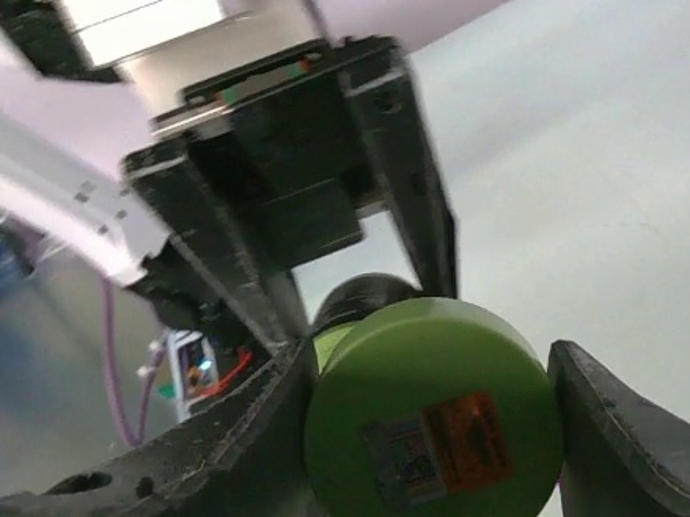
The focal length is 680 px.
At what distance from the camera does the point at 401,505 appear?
12.4 cm

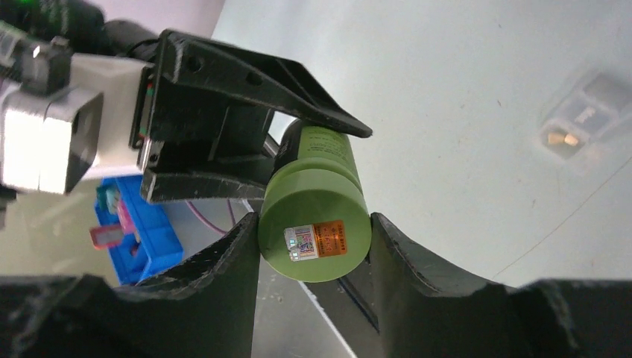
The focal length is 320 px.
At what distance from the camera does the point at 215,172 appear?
20.1 cm

